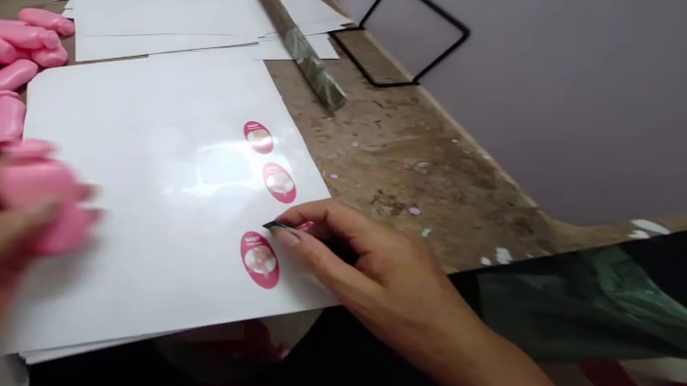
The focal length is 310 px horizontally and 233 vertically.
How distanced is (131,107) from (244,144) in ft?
0.410

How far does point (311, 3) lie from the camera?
17.93 inches

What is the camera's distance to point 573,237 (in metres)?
0.393

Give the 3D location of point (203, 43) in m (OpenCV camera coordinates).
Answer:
(-0.151, -0.250, 0.335)

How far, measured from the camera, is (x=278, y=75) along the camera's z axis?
0.360 metres

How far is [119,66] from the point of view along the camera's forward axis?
0.873 ft

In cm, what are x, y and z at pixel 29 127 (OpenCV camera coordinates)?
(-27.1, -7.0, 19.0)

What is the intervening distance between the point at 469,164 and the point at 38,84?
463 millimetres

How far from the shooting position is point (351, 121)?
0.364 meters

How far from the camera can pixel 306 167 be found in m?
0.304

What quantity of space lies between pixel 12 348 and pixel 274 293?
0.176 metres

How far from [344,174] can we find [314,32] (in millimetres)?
287

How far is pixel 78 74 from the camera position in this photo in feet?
0.779

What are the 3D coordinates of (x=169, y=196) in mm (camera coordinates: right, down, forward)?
(-127, 10, 226)

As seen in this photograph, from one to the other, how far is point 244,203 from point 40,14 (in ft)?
1.406

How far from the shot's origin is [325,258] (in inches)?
8.42

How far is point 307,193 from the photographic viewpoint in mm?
287
